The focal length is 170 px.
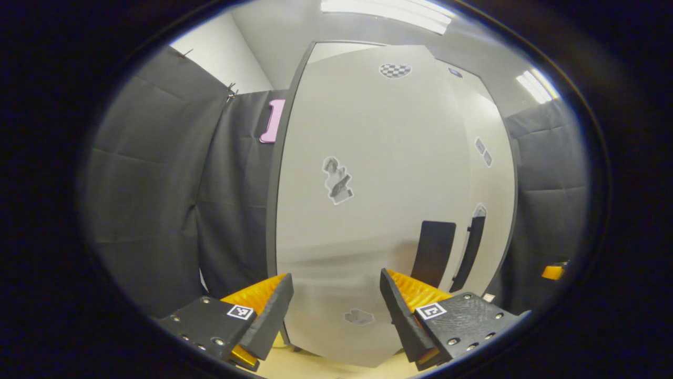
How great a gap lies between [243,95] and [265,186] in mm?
366

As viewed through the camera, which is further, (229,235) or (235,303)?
(229,235)

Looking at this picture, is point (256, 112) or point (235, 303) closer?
point (235, 303)

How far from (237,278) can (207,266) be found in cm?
9.4

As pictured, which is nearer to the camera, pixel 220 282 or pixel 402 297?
pixel 402 297

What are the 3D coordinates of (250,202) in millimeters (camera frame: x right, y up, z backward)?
(-207, -32, -363)

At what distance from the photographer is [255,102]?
39.4 cm

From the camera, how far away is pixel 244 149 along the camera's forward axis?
375 mm

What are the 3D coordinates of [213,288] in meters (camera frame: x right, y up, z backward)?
(-0.360, -0.323, -0.306)

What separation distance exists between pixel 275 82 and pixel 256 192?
118.8 cm

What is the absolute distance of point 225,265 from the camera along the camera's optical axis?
1.073 ft

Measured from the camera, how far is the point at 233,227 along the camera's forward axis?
0.35 metres

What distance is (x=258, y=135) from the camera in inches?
15.14

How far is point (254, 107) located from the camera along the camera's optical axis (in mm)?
392

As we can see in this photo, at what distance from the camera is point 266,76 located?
2.966ft

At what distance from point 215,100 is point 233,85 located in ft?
0.48

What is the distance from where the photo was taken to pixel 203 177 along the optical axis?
0.34 m

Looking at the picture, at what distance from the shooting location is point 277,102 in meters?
0.40

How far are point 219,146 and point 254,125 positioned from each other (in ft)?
0.38

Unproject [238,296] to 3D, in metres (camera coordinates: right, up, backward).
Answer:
(-0.065, -0.079, -0.076)

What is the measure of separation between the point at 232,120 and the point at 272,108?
0.13 meters
